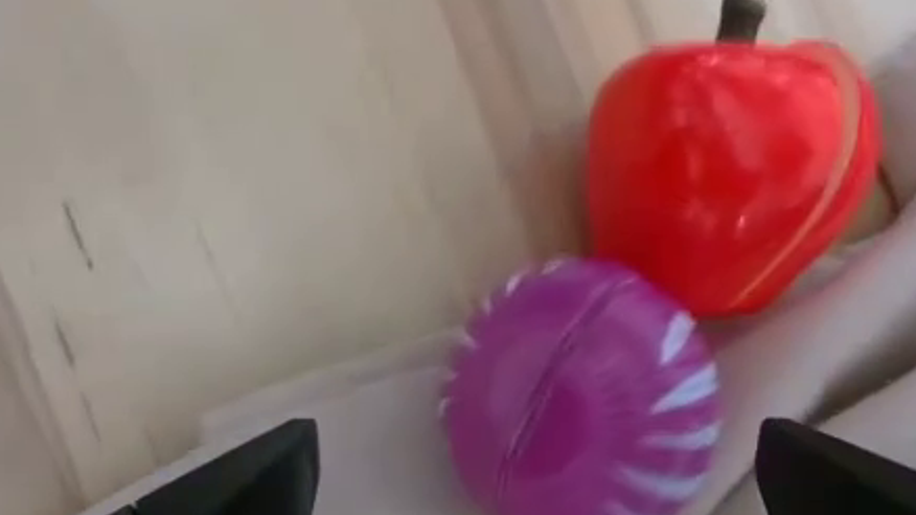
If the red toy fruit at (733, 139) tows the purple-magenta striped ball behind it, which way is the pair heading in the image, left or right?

right

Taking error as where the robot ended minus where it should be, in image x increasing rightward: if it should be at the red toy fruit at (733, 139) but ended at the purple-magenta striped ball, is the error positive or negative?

negative

